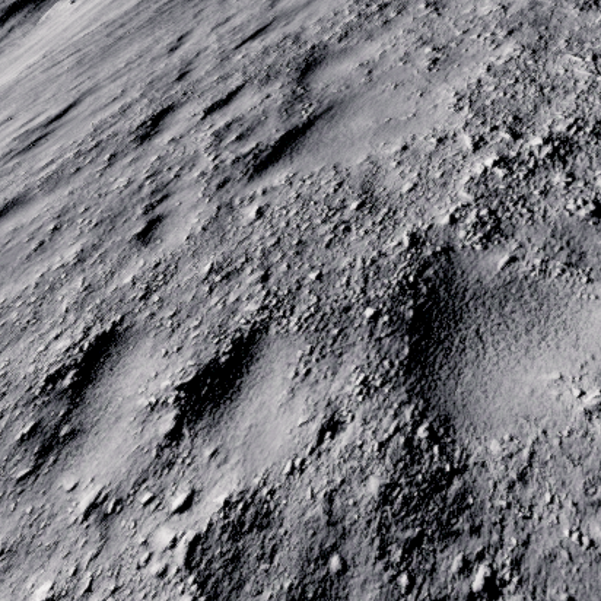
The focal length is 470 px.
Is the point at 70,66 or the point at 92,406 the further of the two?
the point at 70,66

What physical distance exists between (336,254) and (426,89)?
1902 mm

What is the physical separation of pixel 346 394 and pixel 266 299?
900 mm

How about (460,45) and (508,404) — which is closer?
(508,404)

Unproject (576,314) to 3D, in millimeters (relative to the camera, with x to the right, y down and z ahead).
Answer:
(1167, 57, 1843)

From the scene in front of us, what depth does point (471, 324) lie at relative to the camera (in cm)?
205

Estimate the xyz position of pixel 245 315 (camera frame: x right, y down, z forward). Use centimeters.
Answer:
(-30, 8, 278)

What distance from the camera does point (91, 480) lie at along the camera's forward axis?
8.11ft

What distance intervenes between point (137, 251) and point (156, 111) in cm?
331

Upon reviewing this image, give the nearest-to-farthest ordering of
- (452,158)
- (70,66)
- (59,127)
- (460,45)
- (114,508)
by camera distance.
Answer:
(114,508) < (452,158) < (460,45) < (59,127) < (70,66)

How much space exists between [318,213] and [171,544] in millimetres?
2042

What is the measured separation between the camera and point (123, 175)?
522cm

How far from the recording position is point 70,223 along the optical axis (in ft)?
16.0

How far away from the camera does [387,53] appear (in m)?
4.52

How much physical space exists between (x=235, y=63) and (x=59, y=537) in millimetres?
5968

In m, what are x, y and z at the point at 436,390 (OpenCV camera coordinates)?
(0.58, 0.37, 1.92)

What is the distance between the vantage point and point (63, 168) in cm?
631

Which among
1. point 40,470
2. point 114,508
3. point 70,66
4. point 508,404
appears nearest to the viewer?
point 508,404

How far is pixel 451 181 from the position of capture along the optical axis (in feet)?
9.07

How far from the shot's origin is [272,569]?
177cm

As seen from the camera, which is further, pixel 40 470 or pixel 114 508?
pixel 40 470

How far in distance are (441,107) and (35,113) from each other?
927 centimetres

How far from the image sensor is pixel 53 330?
3612 mm
